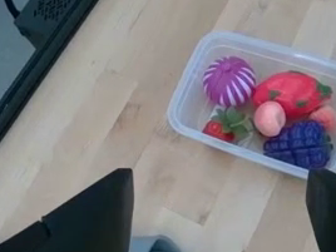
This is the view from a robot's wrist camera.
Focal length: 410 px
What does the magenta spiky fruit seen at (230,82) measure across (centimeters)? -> 5.4 cm
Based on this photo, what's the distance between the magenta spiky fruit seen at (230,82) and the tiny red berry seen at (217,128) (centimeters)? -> 5.0 cm
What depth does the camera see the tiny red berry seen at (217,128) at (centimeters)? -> 40.4 cm
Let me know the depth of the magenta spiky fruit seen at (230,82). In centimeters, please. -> 41.4 cm
